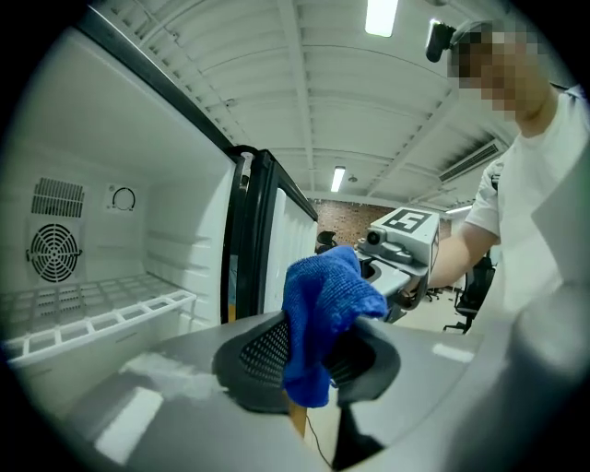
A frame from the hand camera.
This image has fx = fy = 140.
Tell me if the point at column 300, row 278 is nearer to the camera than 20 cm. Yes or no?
Yes
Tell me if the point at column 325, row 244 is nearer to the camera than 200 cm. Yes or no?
Yes
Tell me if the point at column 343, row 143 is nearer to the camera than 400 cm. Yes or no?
Yes
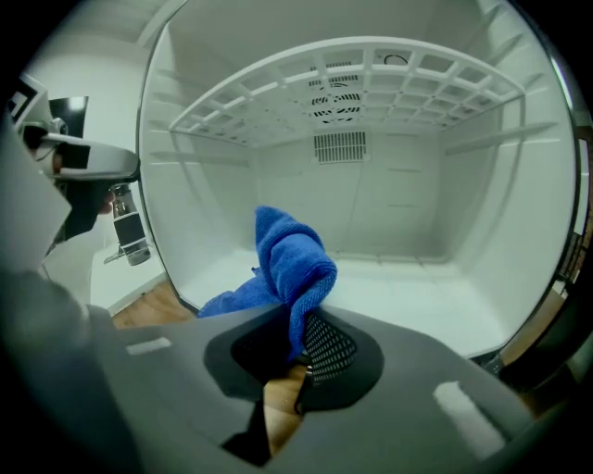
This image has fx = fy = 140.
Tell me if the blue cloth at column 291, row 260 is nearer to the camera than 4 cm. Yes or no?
No
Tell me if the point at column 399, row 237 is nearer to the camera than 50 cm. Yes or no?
Yes
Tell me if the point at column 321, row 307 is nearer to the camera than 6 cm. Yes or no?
No
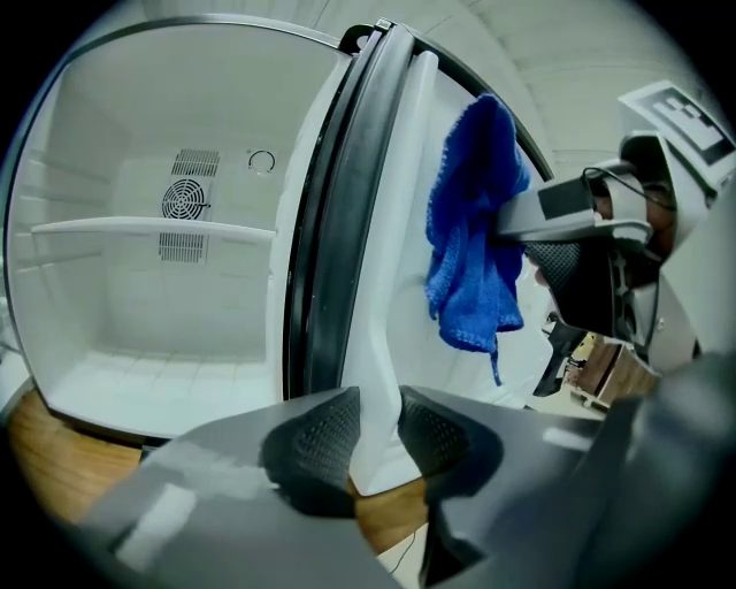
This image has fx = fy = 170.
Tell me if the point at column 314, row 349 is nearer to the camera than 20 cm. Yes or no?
Yes
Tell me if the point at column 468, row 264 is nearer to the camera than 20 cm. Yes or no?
Yes
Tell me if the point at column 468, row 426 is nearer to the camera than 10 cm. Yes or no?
Yes
